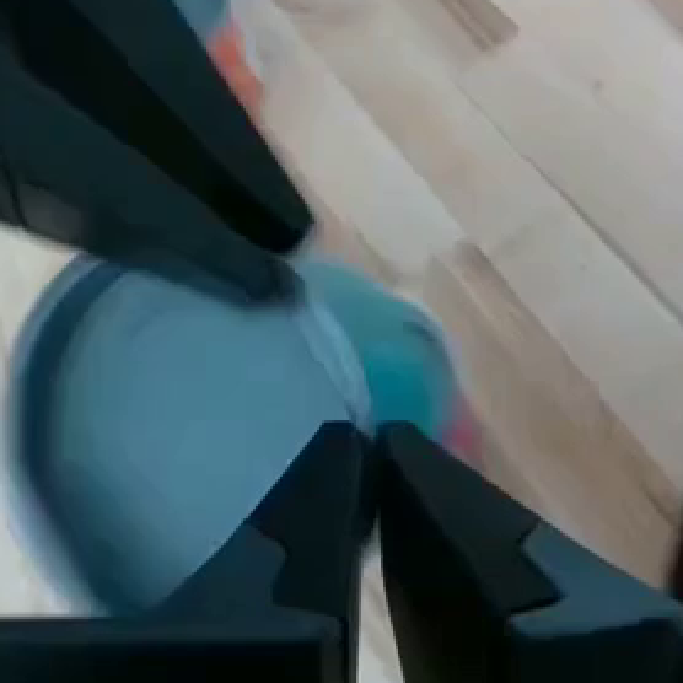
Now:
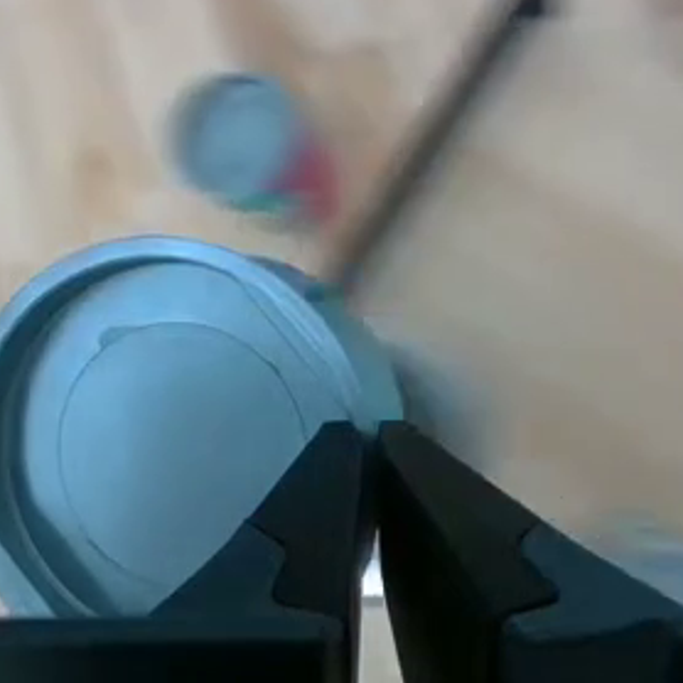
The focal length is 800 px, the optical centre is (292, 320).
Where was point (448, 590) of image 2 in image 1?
on the gripper
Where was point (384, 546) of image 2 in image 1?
on the gripper
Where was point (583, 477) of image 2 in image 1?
out of view
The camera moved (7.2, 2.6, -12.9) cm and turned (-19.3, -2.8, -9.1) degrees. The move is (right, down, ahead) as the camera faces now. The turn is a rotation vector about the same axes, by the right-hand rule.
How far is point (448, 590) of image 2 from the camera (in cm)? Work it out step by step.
In image 1: it moves with the camera, so can't triangulate
Estimated depth ≈ 7.2 cm
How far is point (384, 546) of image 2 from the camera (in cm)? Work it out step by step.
In image 1: it moves with the camera, so can't triangulate
Estimated depth ≈ 9.6 cm
